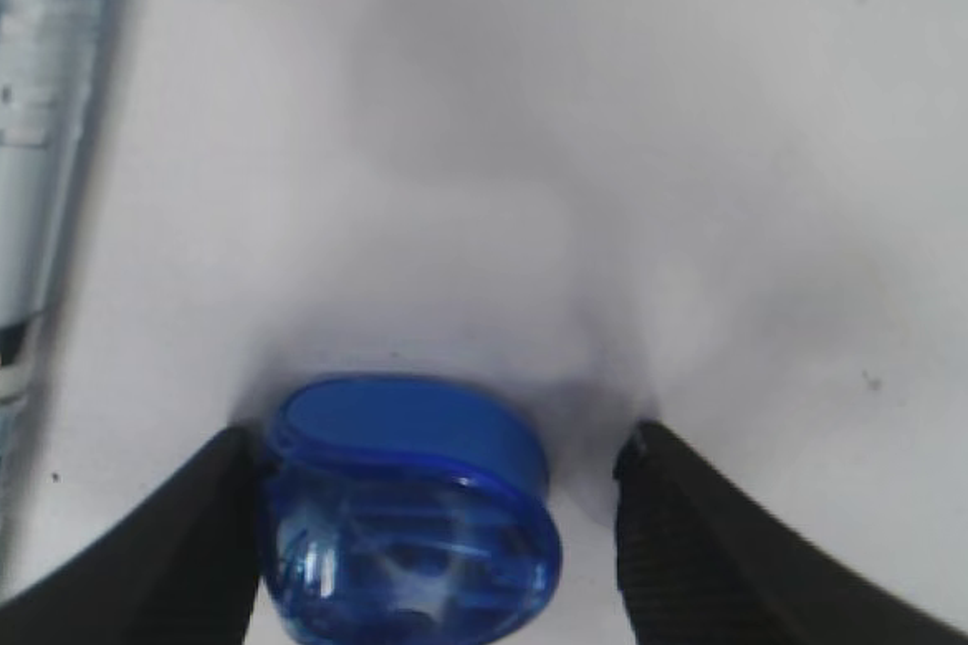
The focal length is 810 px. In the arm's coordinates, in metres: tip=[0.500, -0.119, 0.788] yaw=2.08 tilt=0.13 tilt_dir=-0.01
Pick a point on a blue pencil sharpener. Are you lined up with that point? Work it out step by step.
Blue pencil sharpener: at (407, 518)
Spot straight below the gripper: (434, 449)
Gap right in the picture ≈ -0.003 m
Gap up in the picture ≈ 0.007 m (measured parallel to the ground, though from here the point appears below the landing spot)
Picture right, in the arm's axes = (cos(yaw), sin(yaw)) = (cos(2.08), sin(2.08)) = (-0.487, 0.873)
Picture up, in the arm's axes = (-sin(yaw), cos(yaw)) = (-0.873, -0.487)
Move = gap right × picture right + gap up × picture up = -0.003 × (-0.487, 0.873) + 0.007 × (-0.873, -0.487) = (-0.005, -0.006) m
Target = tip + move = (0.500, -0.119) + (-0.005, -0.006) = (0.495, -0.125) m
Length of the move = √((-0.005)² + (-0.006)²) = 0.008 m
Lined up (within 0.02 m)? 0.008 < 0.02, so yes
